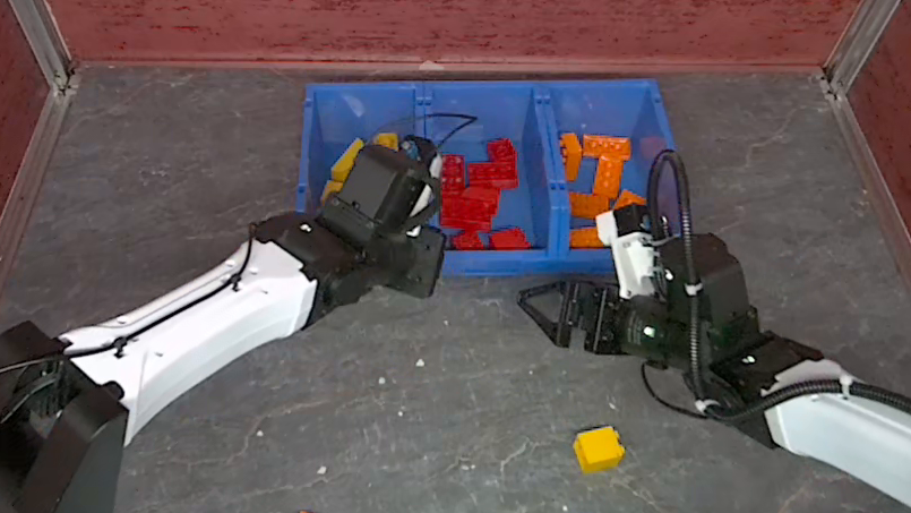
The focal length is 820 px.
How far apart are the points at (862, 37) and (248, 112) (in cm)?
90.8
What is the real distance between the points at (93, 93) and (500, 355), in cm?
71.4
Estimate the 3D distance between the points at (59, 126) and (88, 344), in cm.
80.2
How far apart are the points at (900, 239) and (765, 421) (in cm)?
62.2
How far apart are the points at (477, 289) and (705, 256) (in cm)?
37.9
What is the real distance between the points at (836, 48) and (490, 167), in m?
0.583
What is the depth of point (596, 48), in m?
1.245
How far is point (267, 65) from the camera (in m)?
1.272
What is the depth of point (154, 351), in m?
0.497
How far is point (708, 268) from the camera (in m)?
0.678
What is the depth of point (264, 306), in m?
0.567
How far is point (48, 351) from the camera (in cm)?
46.9
